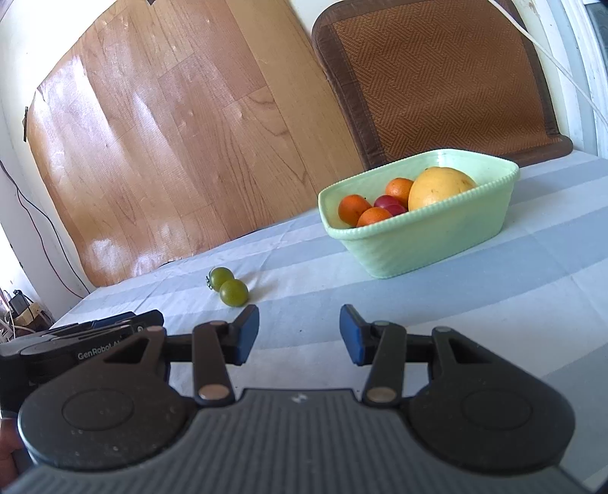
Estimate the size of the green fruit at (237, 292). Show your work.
Real size ≈ 2.8 cm
Edges: (219, 292), (248, 292)
Size in pixels = 248 - 219 = 29 px
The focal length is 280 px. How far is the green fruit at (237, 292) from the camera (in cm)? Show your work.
Distance = focal length × real size / size in pixels = 280 × 2.8 / 29 = 27.0 cm
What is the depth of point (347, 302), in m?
0.21
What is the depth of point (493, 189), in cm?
16.3
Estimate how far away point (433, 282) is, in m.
0.19
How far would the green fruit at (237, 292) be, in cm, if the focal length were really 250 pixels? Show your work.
Distance = focal length × real size / size in pixels = 250 × 2.8 / 29 = 24.1 cm
